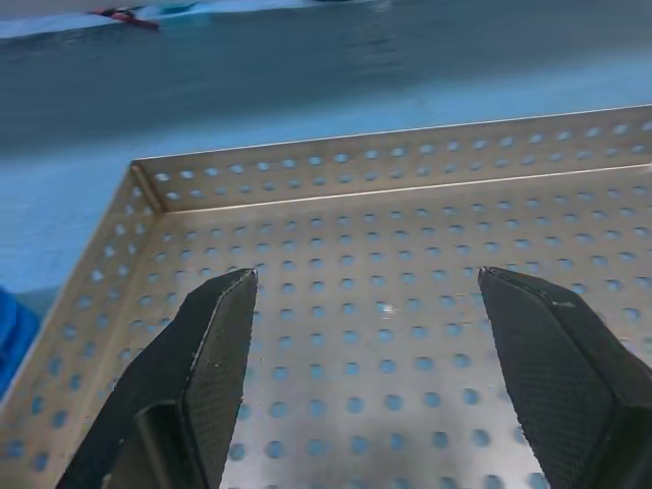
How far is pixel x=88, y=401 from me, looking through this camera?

Around 17.2 centimeters.

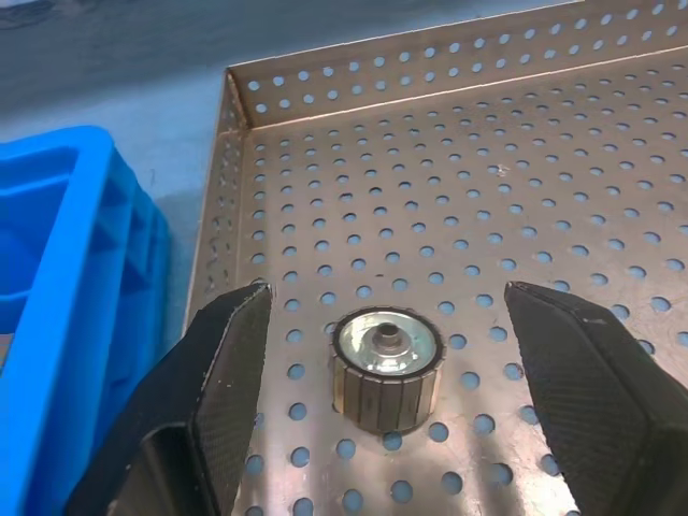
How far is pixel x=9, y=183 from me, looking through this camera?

Around 17.6 centimeters.

